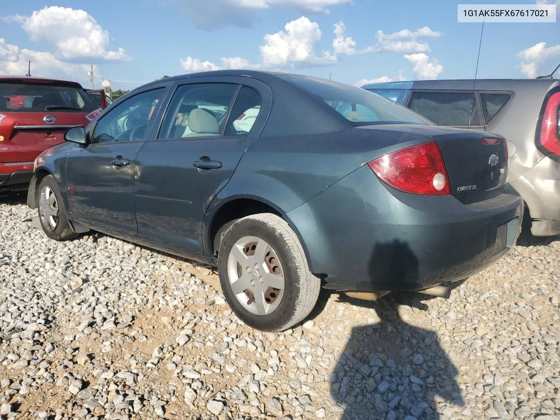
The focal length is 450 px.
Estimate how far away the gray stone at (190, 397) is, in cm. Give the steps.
Edge pixels: (189, 386), (189, 405)
Actual size ≈ 9.8 cm
Apparent size = 405 - 386 = 19 px
Distance = focal length · actual size / apparent size = 450 · 9.8 / 19 = 232.1 cm
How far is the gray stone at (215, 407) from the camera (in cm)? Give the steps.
Edge pixels: (206, 406), (224, 406)
Actual size ≈ 8.9 cm
Apparent size = 224 - 206 = 18 px
Distance = focal length · actual size / apparent size = 450 · 8.9 / 18 = 222.5 cm
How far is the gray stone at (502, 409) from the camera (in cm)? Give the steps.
Edge pixels: (496, 400), (505, 419)
Actual size ≈ 10.4 cm
Apparent size = √((505 - 496)² + (419 - 400)²) = 21 px
Distance = focal length · actual size / apparent size = 450 · 10.4 / 21 = 222.9 cm
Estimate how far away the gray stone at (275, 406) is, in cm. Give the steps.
Edge pixels: (274, 397), (274, 414)
Actual size ≈ 8.2 cm
Apparent size = 414 - 397 = 17 px
Distance = focal length · actual size / apparent size = 450 · 8.2 / 17 = 217.1 cm
